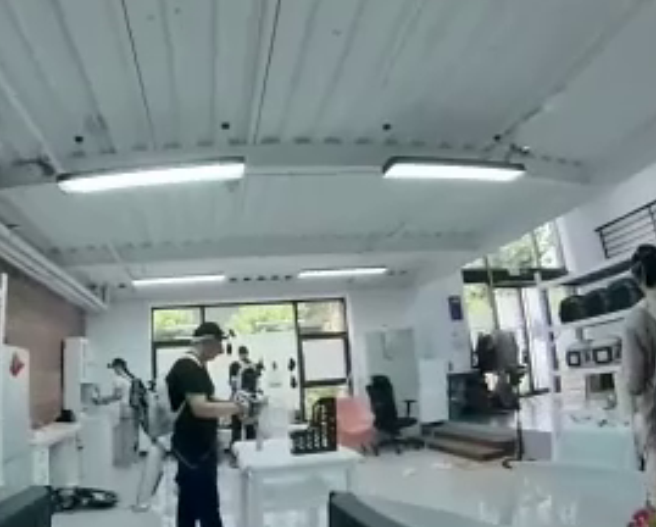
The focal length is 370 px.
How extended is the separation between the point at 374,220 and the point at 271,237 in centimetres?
125.1

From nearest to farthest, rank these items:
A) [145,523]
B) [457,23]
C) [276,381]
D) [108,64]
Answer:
[108,64], [457,23], [145,523], [276,381]

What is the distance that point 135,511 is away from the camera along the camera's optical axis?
103.18 inches

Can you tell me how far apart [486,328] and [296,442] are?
4.903m

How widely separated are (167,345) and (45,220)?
2.312 m

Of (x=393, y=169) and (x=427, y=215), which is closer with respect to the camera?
(x=393, y=169)

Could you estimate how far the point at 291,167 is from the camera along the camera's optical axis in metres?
2.718

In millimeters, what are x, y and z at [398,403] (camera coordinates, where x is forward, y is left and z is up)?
(5833, -1204, -2159)

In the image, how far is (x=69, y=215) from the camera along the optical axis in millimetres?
3065

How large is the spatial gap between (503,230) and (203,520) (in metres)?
4.893

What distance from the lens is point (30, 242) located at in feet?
10.985

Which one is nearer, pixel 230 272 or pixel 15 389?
pixel 15 389

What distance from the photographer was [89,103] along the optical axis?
6.149 ft

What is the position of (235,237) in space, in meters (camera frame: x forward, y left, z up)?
(4.435, 1.102, 0.330)

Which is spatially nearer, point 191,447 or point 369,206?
point 191,447

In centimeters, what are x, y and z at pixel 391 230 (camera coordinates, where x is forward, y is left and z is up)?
(501.1, -81.7, 42.2)

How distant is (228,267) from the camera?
473.9 cm

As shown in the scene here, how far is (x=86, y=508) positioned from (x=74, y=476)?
60.8 centimetres

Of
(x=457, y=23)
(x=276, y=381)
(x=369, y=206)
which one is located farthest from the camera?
(x=276, y=381)

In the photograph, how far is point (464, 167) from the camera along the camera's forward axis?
280.8 cm

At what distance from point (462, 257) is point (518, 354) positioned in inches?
69.20

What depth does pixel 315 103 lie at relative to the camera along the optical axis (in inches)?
97.18

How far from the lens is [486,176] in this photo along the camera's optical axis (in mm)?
3009
